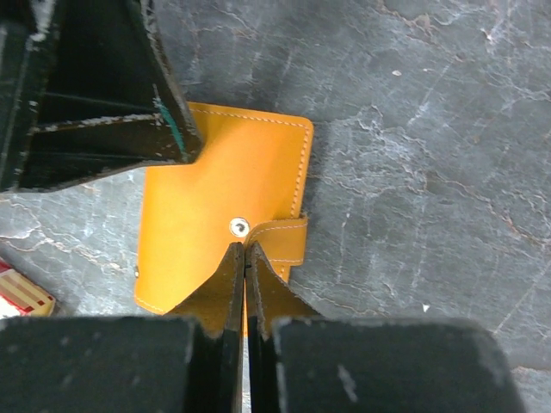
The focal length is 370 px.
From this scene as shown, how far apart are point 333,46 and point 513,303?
143 millimetres

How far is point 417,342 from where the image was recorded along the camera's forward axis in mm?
34

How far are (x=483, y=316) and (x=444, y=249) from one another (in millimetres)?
37

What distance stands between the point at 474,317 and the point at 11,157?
7.69 inches

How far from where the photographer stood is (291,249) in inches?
6.33

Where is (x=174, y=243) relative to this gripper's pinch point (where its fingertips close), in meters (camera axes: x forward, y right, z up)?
(0.021, -0.035, 0.000)

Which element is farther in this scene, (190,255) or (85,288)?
(85,288)

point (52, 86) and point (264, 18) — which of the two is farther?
point (264, 18)

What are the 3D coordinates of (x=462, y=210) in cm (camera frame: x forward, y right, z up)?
(17.3, 8.4, -0.2)

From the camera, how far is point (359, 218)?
0.179 metres

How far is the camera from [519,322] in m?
0.178

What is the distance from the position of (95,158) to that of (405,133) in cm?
13.0

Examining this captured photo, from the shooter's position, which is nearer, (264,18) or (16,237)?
(264,18)

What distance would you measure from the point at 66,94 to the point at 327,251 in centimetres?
13.0

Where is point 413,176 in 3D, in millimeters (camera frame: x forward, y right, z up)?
(173, 62, 13)

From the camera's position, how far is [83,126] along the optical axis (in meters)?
0.108

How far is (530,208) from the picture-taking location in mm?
169

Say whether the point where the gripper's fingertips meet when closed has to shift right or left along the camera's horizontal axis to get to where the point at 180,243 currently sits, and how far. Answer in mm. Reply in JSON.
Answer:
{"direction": "left", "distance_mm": 32}

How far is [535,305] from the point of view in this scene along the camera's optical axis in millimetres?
176

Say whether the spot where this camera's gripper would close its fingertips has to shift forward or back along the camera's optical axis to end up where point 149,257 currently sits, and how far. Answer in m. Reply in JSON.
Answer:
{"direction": "forward", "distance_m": 0.026}

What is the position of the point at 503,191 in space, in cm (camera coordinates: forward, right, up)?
(17.0, 9.9, 0.7)

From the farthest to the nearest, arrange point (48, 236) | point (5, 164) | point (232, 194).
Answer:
1. point (48, 236)
2. point (232, 194)
3. point (5, 164)

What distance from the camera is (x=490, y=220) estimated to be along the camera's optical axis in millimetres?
172

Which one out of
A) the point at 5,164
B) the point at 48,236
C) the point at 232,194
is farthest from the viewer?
the point at 48,236

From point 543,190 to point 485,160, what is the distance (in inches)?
1.06

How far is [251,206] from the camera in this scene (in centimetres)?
16.5

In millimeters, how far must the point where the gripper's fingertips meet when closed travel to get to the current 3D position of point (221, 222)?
24
